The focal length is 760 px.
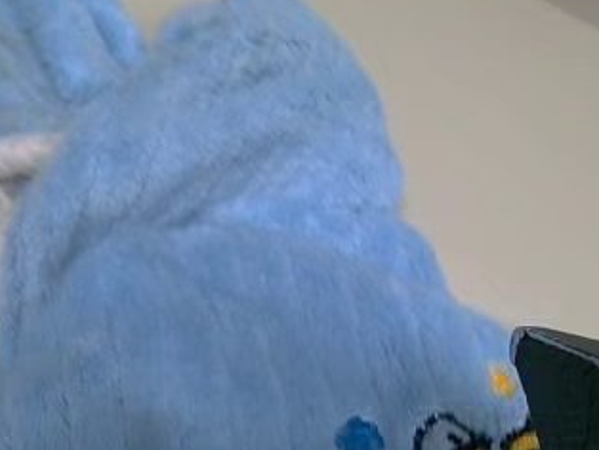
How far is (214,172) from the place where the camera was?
20.3cm

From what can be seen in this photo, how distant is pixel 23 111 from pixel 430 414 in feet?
0.459

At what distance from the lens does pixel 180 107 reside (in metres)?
0.209

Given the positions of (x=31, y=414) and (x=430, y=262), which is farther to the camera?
(x=430, y=262)

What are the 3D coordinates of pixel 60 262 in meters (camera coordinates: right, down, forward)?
(-0.057, 0.009, 0.176)

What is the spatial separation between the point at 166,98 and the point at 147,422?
0.318 feet

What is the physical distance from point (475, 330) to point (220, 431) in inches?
2.84

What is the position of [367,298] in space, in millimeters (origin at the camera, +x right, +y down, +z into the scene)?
(16, 18, 188)

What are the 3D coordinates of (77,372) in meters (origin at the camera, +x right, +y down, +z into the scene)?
(-0.047, 0.031, 0.155)

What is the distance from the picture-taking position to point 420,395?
172mm

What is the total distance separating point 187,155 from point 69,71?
6.8 centimetres

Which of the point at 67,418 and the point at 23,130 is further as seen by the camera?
the point at 23,130

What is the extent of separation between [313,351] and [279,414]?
0.063ft

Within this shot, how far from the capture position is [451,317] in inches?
7.55

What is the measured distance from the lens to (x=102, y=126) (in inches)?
7.83

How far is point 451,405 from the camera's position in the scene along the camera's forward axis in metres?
0.171

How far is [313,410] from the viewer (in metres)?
0.163

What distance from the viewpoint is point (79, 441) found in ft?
0.473

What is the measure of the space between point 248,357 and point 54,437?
4.7 centimetres

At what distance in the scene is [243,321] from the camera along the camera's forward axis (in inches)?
6.90
